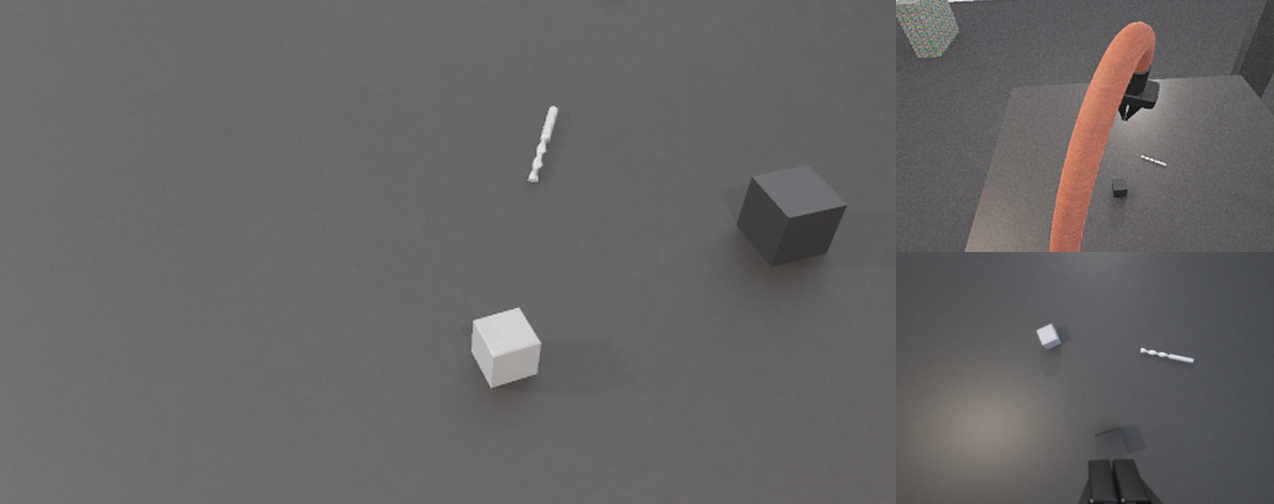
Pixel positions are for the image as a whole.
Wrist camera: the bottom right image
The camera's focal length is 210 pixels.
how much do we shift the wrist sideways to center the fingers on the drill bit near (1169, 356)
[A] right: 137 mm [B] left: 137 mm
A

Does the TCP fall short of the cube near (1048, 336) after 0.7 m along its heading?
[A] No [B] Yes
A

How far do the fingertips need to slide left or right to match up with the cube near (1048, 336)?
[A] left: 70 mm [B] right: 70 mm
A

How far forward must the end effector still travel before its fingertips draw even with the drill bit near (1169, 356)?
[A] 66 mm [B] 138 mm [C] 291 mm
C

